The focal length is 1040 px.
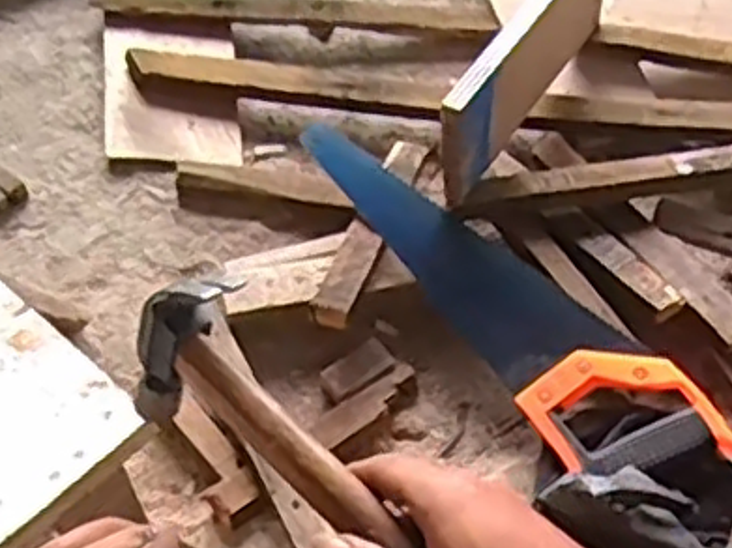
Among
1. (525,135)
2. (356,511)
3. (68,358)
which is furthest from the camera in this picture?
(525,135)

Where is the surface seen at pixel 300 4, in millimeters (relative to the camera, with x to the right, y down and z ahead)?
(-68, -278, 1077)

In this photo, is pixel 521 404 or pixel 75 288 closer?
pixel 521 404

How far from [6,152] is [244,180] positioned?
0.24 m

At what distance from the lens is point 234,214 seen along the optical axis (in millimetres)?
966

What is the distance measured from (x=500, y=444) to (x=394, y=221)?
20.2 cm

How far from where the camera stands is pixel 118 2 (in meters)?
1.09

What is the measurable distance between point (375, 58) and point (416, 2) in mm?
77

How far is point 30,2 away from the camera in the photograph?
3.760ft

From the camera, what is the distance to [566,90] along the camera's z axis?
100.5 cm

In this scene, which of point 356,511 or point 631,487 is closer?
point 356,511

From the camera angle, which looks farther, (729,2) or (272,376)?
(729,2)

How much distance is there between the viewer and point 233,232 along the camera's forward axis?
0.94m

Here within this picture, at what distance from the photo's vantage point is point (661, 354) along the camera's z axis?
82.1 cm

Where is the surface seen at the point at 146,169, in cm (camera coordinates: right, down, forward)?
(-21.1, -10.1, 100.4)

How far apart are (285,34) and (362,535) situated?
0.75 metres

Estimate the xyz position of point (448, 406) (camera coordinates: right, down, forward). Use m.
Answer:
(0.068, 0.110, 0.865)

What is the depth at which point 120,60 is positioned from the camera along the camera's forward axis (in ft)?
3.44

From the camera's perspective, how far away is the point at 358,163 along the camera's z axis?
2.953 ft

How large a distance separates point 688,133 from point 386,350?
35.2cm

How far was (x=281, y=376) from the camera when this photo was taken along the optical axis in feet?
2.87

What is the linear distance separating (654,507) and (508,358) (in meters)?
0.17

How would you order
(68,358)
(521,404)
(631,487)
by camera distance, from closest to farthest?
(68,358)
(631,487)
(521,404)
